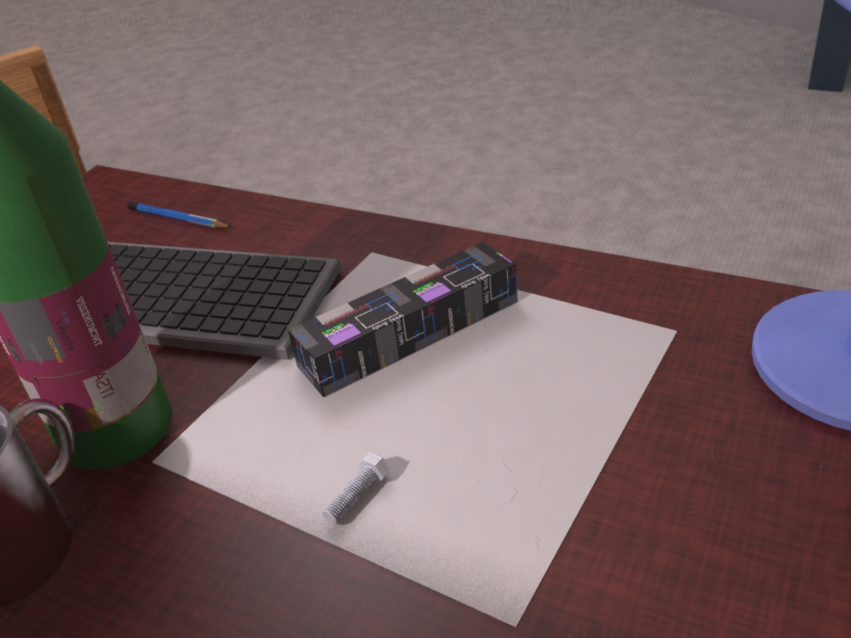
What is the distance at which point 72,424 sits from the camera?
1.974 feet

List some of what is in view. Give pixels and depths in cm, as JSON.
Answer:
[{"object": "mug", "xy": [31, 504], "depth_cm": 53.3}, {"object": "bolt", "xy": [357, 486], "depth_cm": 57.4}]

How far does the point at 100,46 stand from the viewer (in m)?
4.22

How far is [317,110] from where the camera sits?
11.071 ft

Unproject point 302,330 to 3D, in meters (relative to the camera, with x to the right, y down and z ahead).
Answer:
(-0.096, 0.009, 0.671)

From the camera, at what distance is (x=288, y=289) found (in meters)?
0.76

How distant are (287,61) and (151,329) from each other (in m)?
3.31

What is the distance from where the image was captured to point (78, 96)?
12.255 ft

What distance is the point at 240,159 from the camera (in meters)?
3.11

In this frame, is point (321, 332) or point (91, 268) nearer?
point (91, 268)

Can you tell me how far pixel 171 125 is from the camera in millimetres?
3405

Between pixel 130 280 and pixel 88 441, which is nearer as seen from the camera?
pixel 88 441

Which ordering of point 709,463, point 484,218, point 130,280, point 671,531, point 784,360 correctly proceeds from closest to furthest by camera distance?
point 671,531, point 709,463, point 784,360, point 130,280, point 484,218

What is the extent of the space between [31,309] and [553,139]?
2.62 m

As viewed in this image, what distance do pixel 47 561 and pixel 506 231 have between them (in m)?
2.11

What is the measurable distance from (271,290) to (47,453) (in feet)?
0.74

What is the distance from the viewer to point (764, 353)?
0.64 m

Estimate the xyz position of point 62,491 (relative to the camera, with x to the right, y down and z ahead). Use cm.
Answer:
(-26.1, 12.4, 61.7)
